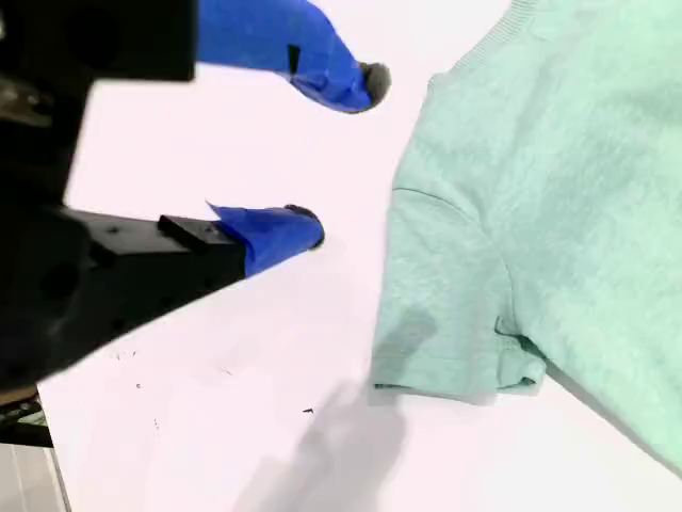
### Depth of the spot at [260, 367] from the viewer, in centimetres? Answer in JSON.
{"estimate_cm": 20.6}

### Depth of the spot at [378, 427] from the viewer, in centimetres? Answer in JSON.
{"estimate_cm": 16.2}

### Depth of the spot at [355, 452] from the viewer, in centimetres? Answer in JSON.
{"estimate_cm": 16.5}

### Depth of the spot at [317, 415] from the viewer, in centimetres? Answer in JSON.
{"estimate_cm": 18.0}

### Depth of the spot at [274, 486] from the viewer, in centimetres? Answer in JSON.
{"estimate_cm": 18.1}

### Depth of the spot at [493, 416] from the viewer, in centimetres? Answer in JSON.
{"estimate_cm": 14.0}

